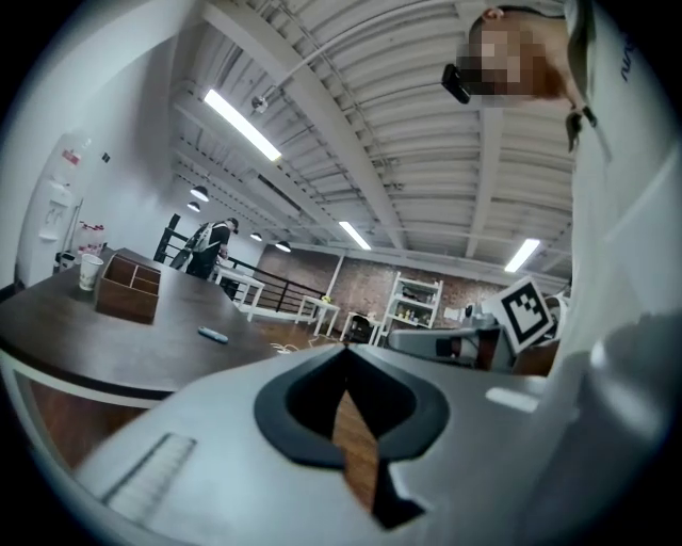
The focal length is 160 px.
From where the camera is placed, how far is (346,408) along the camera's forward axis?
49.02 inches

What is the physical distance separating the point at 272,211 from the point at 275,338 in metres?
3.695

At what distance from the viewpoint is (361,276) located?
466.8cm

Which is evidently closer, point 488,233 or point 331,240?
point 488,233

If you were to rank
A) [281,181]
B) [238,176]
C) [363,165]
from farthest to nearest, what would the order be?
[238,176] → [281,181] → [363,165]

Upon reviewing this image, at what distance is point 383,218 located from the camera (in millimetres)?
2847

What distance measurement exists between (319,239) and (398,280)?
119.53 inches

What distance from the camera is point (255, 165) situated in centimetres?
244.5

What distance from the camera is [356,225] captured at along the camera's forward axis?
408.2cm

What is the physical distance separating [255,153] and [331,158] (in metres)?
1.491

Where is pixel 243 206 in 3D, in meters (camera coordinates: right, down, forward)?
(-3.286, -2.071, 4.663)

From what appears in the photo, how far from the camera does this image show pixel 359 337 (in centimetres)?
377.7

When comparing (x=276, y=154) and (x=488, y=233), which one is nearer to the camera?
(x=276, y=154)

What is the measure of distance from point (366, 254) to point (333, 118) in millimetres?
3773

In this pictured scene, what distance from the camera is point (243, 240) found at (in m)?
4.766

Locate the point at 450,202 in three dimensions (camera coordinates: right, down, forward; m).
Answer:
(1.705, -1.052, 2.159)

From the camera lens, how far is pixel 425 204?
2.457 m

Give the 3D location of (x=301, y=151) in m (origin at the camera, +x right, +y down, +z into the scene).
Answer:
(-0.676, -1.911, 2.252)

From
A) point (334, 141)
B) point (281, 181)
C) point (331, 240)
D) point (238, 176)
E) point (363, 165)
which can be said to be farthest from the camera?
point (331, 240)

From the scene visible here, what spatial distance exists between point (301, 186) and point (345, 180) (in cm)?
115.9

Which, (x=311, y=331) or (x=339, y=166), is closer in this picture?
(x=339, y=166)

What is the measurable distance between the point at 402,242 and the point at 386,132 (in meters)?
2.513

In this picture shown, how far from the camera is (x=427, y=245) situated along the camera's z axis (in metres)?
3.741
